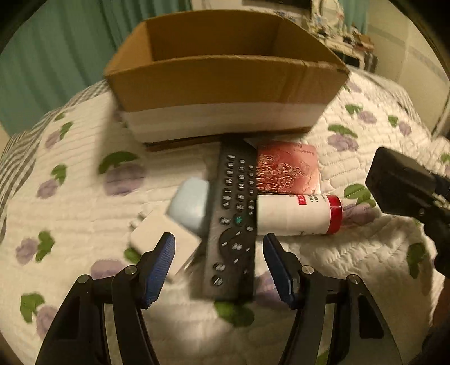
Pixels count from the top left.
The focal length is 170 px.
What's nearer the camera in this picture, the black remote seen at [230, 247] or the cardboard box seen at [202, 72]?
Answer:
The cardboard box.
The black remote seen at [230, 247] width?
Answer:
Roughly 3.5 centimeters.
